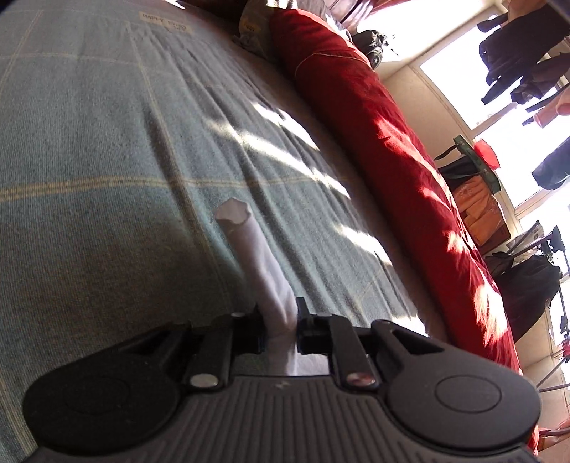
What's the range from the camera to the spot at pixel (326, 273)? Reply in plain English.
Depth: 25.8 cm.
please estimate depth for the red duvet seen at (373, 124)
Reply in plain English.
Somewhere near 48.4 cm.
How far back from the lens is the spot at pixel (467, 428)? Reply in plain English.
3.6 cm or so.
